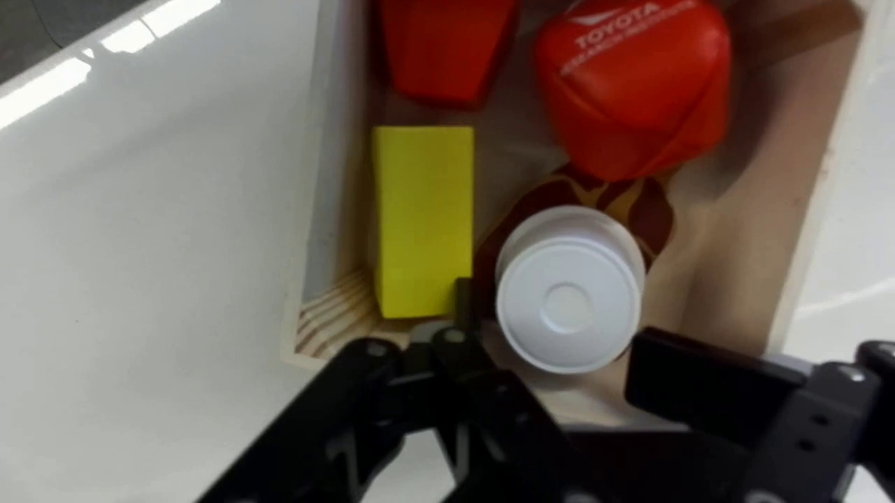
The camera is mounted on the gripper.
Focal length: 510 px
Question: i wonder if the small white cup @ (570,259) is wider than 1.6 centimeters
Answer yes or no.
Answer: Yes

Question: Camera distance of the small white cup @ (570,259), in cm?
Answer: 13.1

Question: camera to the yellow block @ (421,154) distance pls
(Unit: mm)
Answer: 154

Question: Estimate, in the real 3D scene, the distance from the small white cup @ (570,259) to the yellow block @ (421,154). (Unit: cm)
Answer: 5.5

